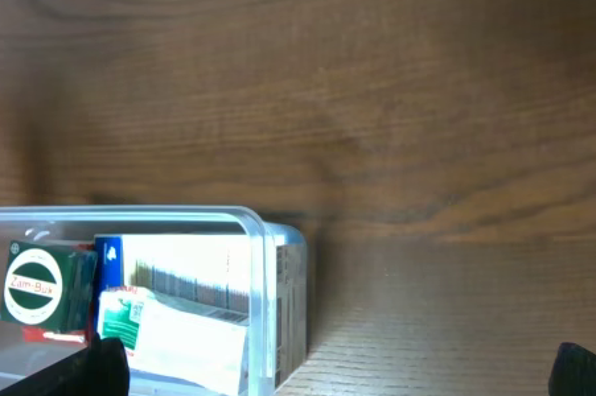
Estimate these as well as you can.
> Whether the dark green Zam-Buk ointment box at (46, 297) is to the gripper's right.
no
> How far is the dark green Zam-Buk ointment box at (46, 297) beyond where the jaws currently end, along the gripper axis (meters)?
approx. 0.191 m
